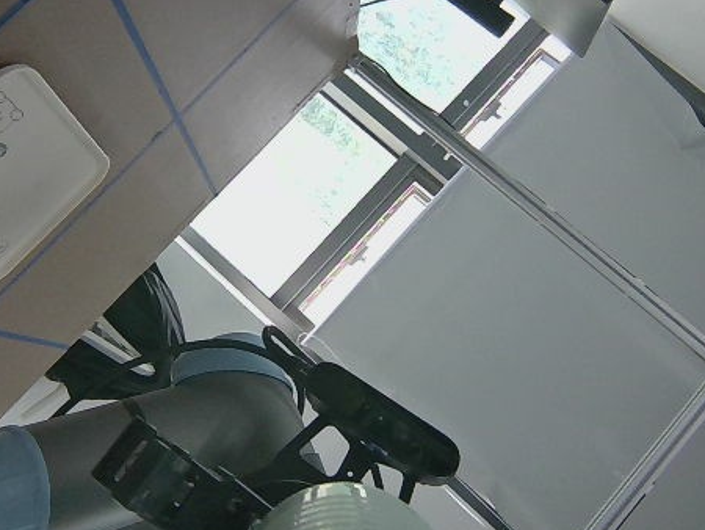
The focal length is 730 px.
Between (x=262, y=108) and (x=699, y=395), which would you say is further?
(x=699, y=395)

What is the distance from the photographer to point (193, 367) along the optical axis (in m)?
0.481

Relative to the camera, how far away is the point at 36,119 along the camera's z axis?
0.729m

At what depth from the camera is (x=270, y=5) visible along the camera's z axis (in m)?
0.977

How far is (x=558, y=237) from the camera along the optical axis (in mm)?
1404

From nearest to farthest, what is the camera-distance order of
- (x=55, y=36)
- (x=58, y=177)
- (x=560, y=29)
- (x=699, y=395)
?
(x=55, y=36) → (x=58, y=177) → (x=560, y=29) → (x=699, y=395)

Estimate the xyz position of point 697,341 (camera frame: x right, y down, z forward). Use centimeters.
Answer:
(63.3, 13.9, 139.3)

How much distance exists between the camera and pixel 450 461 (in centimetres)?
35.3

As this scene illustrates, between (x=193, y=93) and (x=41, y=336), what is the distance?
0.499 m

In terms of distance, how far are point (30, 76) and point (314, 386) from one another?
1.568 ft

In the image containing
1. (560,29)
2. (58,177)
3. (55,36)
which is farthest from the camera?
(560,29)

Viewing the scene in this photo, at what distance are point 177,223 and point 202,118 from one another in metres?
0.293

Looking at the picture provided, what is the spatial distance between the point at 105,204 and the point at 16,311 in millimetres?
207

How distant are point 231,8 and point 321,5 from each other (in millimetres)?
261

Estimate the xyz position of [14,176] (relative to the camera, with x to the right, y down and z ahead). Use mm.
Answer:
(-370, -97, 770)

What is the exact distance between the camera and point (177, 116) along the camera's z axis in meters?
0.990

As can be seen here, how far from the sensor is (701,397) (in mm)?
1395

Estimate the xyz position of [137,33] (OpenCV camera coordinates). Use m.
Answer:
(-0.234, -0.251, 0.770)

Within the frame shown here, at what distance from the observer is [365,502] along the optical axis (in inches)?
8.75

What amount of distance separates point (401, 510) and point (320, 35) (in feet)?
3.543

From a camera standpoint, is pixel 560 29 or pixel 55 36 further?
pixel 560 29

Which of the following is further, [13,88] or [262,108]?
[262,108]

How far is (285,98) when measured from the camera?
1.287m
